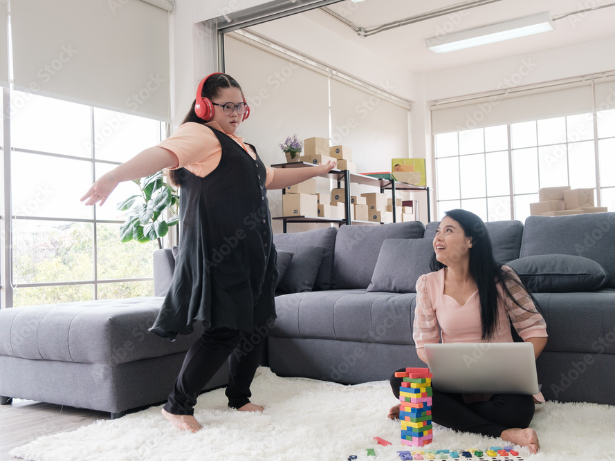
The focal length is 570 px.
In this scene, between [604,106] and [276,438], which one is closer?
[276,438]

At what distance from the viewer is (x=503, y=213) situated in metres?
7.44

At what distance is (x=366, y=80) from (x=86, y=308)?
16.7 feet

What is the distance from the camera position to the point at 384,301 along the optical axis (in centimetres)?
265

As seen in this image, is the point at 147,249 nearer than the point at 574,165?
Yes

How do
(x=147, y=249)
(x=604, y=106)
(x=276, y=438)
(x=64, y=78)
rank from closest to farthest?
1. (x=276, y=438)
2. (x=64, y=78)
3. (x=147, y=249)
4. (x=604, y=106)

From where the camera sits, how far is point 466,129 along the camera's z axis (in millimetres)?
7699

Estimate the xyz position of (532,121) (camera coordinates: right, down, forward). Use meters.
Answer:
(2.87, -1.39, 7.24)

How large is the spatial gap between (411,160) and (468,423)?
5.55m

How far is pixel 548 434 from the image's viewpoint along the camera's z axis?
1.82 m

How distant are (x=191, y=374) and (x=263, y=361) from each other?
1068mm

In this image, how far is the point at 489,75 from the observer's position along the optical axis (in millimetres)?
7305

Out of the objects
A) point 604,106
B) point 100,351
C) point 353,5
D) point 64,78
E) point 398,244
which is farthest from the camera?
point 604,106

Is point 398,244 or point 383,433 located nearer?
point 383,433

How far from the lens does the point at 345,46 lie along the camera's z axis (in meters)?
6.45

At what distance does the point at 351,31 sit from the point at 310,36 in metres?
0.64

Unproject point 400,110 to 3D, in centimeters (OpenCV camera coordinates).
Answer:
(127, -164, 773)

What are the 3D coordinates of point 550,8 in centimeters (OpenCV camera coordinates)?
(248, -226, 578)

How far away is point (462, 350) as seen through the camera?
5.88 feet

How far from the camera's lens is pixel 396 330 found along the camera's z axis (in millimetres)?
2565

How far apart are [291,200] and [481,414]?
3388 mm

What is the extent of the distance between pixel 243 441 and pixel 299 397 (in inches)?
25.8

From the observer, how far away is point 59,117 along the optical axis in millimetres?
3971
